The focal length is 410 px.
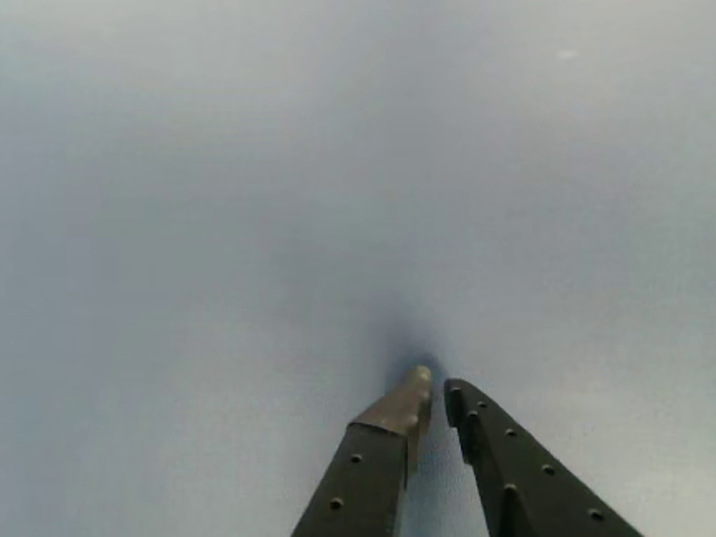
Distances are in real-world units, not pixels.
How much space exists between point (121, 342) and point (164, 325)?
15mm

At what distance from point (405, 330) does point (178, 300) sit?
0.238ft

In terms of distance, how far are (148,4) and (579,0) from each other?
0.434 ft

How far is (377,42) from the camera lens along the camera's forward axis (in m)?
0.124

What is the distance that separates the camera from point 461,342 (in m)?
0.127

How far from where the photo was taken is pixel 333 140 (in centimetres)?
12.7

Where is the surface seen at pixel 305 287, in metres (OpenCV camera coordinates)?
(-0.016, 0.006, 0.129)

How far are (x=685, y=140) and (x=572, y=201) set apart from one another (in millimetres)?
38

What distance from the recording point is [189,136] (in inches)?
5.10

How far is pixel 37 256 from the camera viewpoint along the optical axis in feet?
0.440

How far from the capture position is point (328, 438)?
13.1cm

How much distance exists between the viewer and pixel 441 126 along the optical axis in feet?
0.408

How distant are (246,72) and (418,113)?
5.5 cm

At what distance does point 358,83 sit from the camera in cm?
12.5

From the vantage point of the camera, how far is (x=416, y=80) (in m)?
0.124

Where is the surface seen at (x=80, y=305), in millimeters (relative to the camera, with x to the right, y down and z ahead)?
(-89, 12, 134)

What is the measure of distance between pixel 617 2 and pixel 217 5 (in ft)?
0.397

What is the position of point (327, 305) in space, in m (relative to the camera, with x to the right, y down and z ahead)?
(-0.010, 0.012, 0.129)
